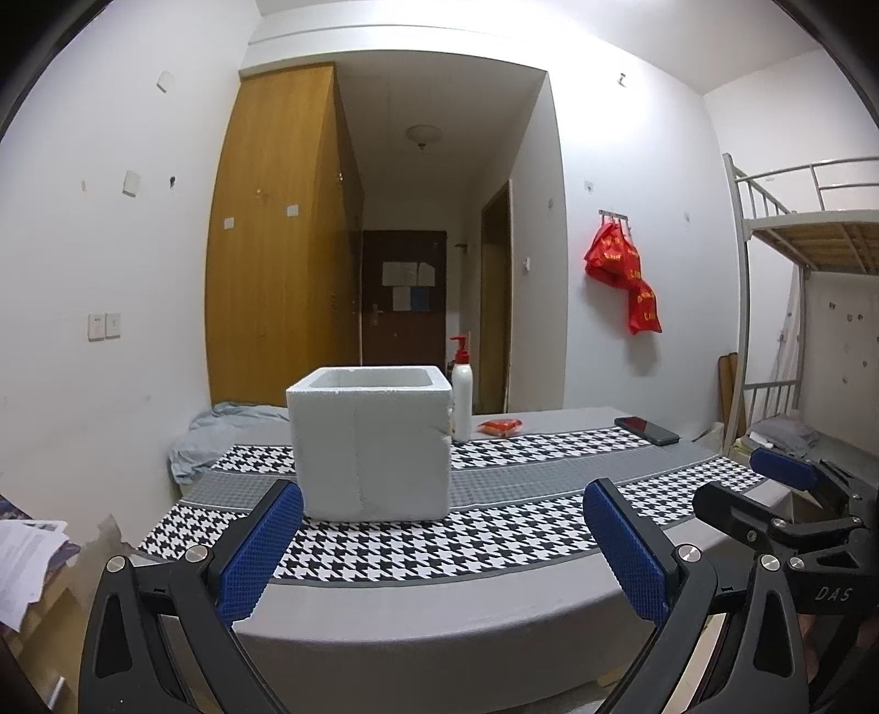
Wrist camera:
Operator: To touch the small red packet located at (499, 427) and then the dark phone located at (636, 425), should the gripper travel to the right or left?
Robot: right
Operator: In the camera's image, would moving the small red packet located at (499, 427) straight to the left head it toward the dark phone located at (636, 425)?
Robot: no
